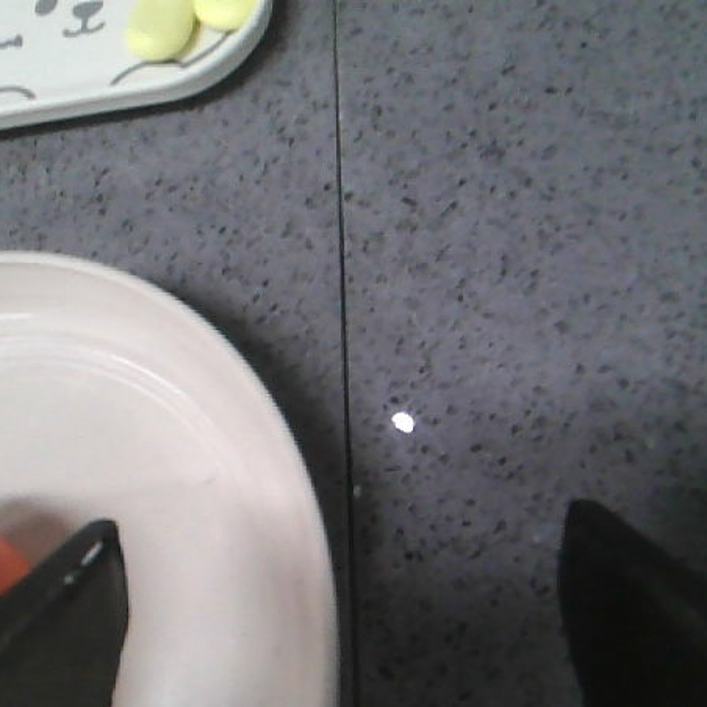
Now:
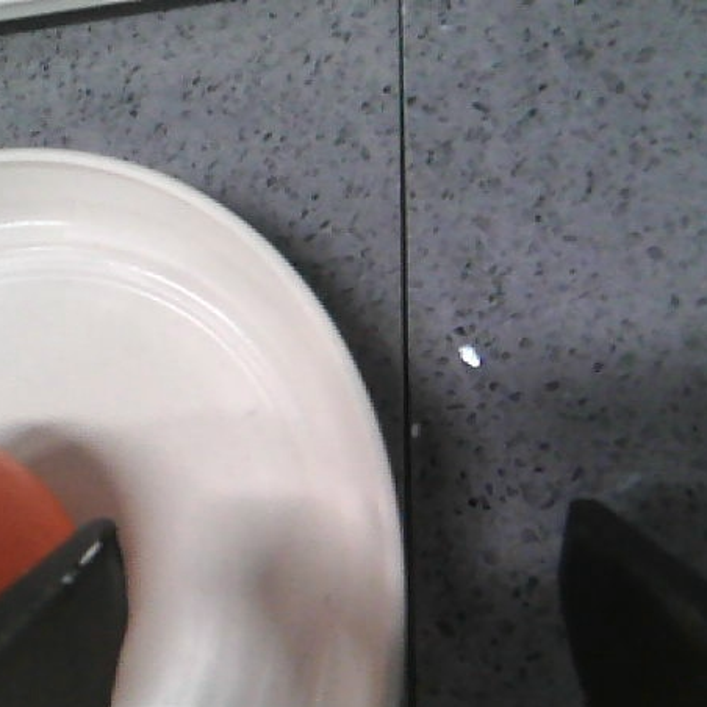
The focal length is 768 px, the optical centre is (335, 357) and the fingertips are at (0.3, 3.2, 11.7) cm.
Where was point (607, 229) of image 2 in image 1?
[520, 306]
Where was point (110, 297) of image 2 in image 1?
[79, 379]
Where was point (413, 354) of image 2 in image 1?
[354, 422]
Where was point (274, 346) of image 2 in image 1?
[225, 419]
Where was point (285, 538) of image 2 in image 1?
[239, 593]
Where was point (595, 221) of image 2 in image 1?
[509, 299]
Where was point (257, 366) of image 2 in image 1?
[211, 437]
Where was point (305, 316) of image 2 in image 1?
[246, 389]
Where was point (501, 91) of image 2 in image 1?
[426, 187]
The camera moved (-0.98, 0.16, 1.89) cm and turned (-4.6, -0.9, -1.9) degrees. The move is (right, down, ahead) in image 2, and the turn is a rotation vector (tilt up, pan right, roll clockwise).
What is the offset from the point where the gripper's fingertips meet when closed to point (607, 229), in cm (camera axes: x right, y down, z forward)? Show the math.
In image 1: (520, 306)
Lens distortion: small
With the camera's turn undone = (520, 306) rotated by (4.6, 0.9, 1.9) degrees = (537, 250)
Shift in x = 537 - 607 = -70 px
Pixels from centre = 537 - 335 = 202 px
Depth = (focal length × move right - pixels from centre × move ahead) / shift = (768 × (-0.98) - 202 × 1.89) / (-70) = (-752.64 - 381.78) / (-70) = -1134.42 / (-70) = 16.2 cm
Right of the camera = (x - centre x) × depth / focal length = (607 - 335) × 16.2 / 768 = 5.7 cm
Down from the camera = (y - centre y) × depth / focal length = (229 - 357) × 16.2 / 768 = -2.7 cm
From the fingertips = (right, down, depth) - fingertips = (5.7, -2.7, 16.2) - (0.3, 3.2, 11.7) = (5.4, -5.9, 4.5) cm
Between the fingers? no
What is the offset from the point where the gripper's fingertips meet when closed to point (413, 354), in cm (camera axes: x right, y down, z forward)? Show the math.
In image 1: (354, 422)
Lens distortion: small
With the camera's turn undone = (354, 422) rotated by (4.6, 0.9, 1.9) degrees = (365, 361)
Shift in x = 365 - 413 = -48 px
Pixels from centre = 365 - 335 = 30 px
Depth = (focal length × move right - pixels from centre × move ahead) / shift = (768 × (-0.98) - 30 × 1.89) / (-48) = (-752.64 - 56.7) / (-48) = -809.34 / (-48) = 16.9 cm
Right of the camera = (x - centre x) × depth / focal length = (413 - 335) × 16.9 / 768 = 1.7 cm
Down from the camera = (y - centre y) × depth / focal length = (354 - 357) × 16.9 / 768 = -0.1 cm
From the fingertips = (right, down, depth) - fingertips = (1.7, -0.1, 16.9) - (0.3, 3.2, 11.7) = (1.4, -3.3, 5.2) cm
Between the fingers? no
